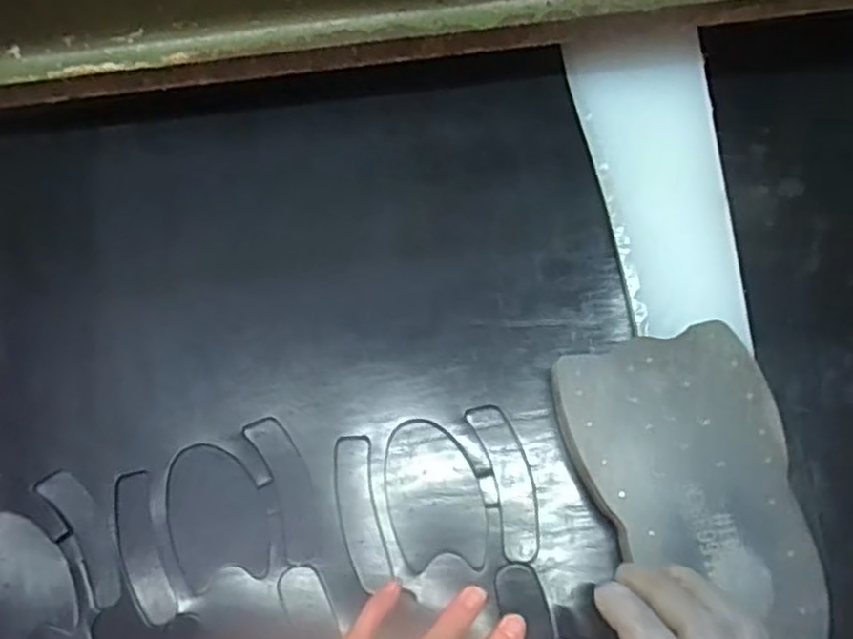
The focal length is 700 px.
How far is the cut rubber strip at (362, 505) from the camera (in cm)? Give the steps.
Opposite edges: (345, 436), (372, 593)
Real size ~ 9.2 cm
Size in the image = sqrt((372 - 345)**2 + (593 - 436)**2) = 159 px
Distance = focal length * real size / size in the image = 700 * 9.2 / 159 = 40.5 cm
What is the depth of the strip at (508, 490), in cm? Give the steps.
Opposite edges: (485, 405), (530, 562)
Real size ~ 9.6 cm
Size in the image = sqrt((530 - 485)**2 + (562 - 405)**2) = 163 px
Distance = focal length * real size / size in the image = 700 * 9.6 / 163 = 41.2 cm
